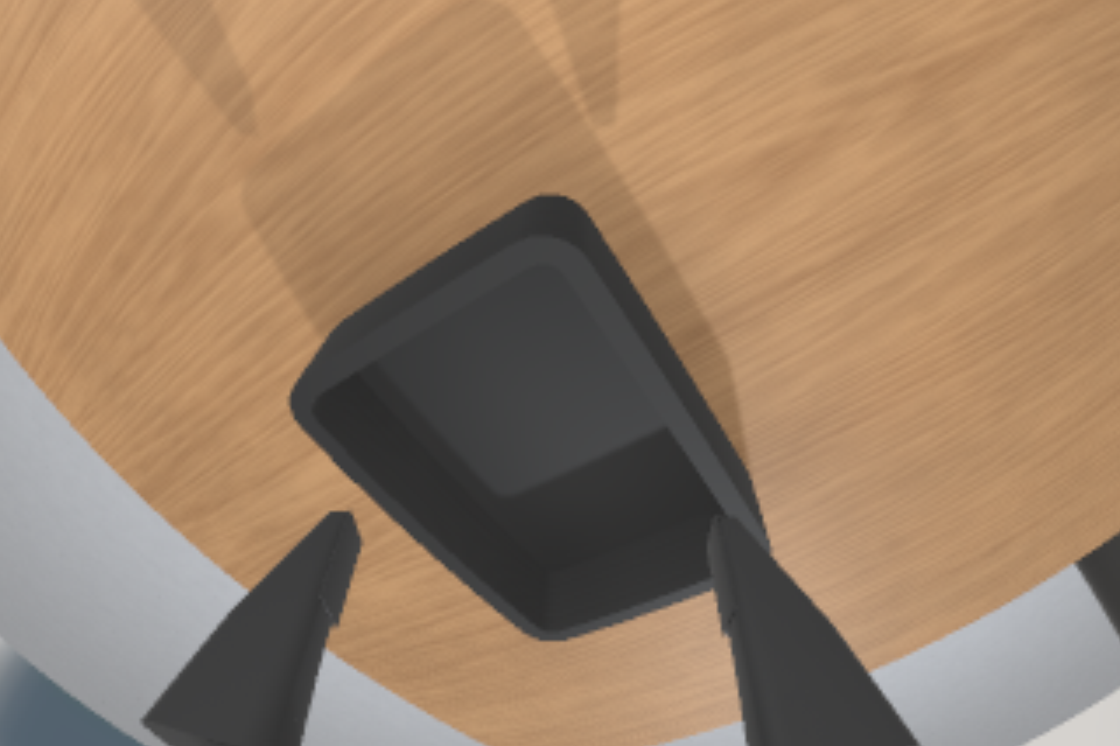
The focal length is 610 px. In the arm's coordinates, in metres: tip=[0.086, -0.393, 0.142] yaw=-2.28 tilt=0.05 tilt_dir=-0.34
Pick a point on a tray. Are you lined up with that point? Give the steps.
Tray: pixel (530, 425)
Going straight down, the gripper lands at: (543, 402)
Error right in the picture ≈ -0.004 m
Error up in the picture ≈ -0.009 m
Picture right, in the arm's axes = (cos(yaw), sin(yaw)) = (cos(-2.28), sin(-2.28)) = (-0.651, -0.759)
Picture up, in the arm's axes = (-sin(yaw), cos(yaw)) = (0.759, -0.651)
Move = error right × picture right + error up × picture up = -0.004 × (-0.651, -0.759) + (-0.009) × (0.759, -0.651) = (-0.004, 0.009) m
Target = tip + move = (0.086, -0.393) + (-0.004, 0.009) = (0.082, -0.384) m
Distance to move = √((-0.004)² + 0.009²) = 0.010 m
Lined up (within 0.02 m)? 0.010 < 0.02, so yes
